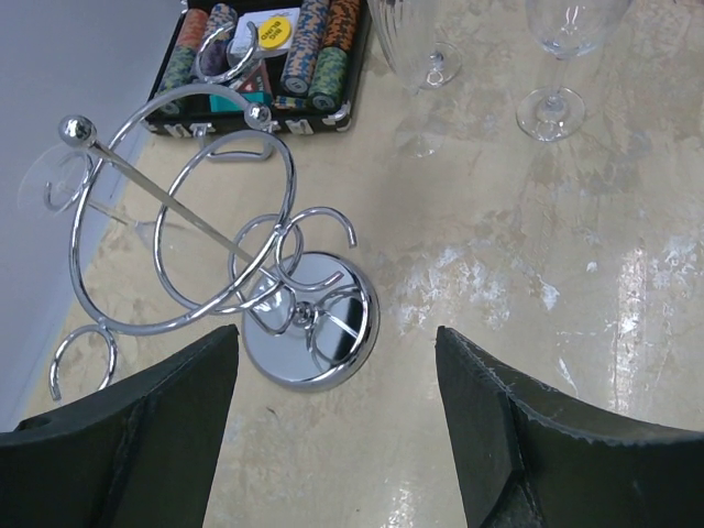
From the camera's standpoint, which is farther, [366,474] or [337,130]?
[337,130]

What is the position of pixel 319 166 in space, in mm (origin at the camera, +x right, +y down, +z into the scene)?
(-48, -122, 517)

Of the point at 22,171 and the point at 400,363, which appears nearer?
the point at 400,363

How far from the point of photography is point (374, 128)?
1.689 feet

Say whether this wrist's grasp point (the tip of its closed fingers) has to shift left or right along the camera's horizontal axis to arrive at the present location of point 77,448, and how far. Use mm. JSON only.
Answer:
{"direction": "left", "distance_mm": 33}

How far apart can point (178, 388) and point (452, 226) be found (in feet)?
1.25

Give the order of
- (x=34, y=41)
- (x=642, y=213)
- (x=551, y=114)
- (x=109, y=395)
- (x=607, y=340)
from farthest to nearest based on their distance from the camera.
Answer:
(x=34, y=41) > (x=551, y=114) > (x=642, y=213) > (x=607, y=340) > (x=109, y=395)

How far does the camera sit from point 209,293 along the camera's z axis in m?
0.50

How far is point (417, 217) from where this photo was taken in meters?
0.46

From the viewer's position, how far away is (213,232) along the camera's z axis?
27.6cm

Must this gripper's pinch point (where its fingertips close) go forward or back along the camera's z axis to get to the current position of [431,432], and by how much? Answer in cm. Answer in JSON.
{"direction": "forward", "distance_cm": 23.8}

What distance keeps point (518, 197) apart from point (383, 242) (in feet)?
0.48

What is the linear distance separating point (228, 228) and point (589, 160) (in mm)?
408

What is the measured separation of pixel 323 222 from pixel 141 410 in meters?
0.42

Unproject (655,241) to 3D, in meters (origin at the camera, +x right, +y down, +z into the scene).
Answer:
(0.272, -0.024, 0.389)

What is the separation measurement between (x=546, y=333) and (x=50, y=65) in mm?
644

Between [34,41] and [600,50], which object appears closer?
[600,50]

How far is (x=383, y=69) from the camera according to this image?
1.775ft

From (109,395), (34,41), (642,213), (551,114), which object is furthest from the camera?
(34,41)

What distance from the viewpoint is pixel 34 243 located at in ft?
1.75

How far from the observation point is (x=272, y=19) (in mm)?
577

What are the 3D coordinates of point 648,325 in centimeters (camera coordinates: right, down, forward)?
(25.1, 5.0, 36.8)

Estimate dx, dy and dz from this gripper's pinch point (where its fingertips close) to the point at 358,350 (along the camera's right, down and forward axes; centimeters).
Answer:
(0.7, 5.6, 26.8)

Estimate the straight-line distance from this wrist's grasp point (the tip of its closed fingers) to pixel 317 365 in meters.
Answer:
0.28

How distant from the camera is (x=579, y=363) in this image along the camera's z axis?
37.3 cm

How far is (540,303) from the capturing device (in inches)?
15.68

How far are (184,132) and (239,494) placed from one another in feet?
1.47
